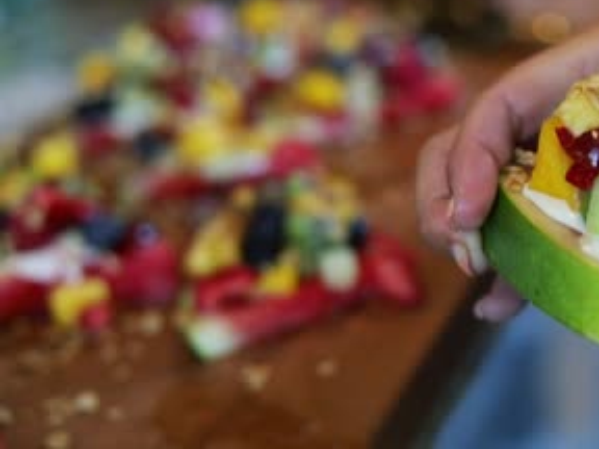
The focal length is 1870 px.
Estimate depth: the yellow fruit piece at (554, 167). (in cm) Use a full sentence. The distance between the lens and the yellow fruit piece at (554, 167) is 57.3 cm.
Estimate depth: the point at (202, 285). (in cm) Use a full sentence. The distance between the lens and the point at (202, 285) is 83.8 cm.
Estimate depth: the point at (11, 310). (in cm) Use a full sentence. The distance between the lens and the point at (11, 310) is 84.1 cm.
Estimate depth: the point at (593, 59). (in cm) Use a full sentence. The distance between the lens and the point at (593, 59) is 64.2 cm.
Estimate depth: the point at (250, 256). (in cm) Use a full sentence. The distance between the lens and the point at (250, 256) is 84.0 cm.
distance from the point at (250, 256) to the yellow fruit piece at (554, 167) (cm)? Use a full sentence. The estimated distance from the yellow fruit piece at (554, 167) to the point at (250, 256) is 29.8 cm.
